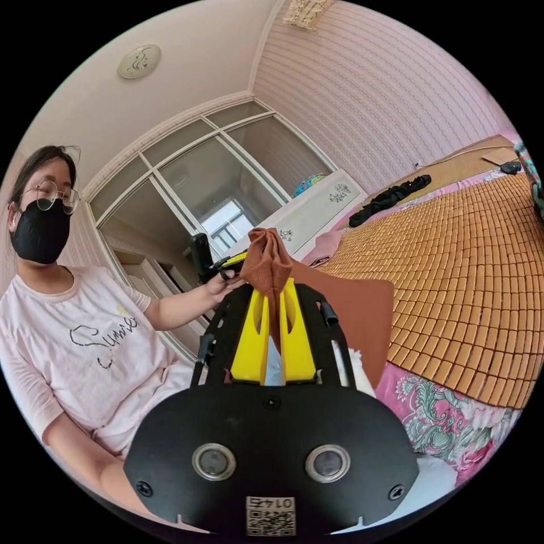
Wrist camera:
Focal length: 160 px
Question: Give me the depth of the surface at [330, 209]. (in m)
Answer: I'd say 1.883 m.

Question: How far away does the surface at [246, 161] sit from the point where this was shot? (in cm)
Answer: The surface at [246, 161] sits about 184.5 cm away.

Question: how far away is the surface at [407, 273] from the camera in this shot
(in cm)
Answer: Depth: 43.9 cm.

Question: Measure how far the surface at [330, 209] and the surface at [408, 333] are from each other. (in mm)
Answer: 1940 mm

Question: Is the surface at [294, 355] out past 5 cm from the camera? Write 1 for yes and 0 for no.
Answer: 1

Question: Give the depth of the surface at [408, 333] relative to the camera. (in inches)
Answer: Approximately 11.3 in.

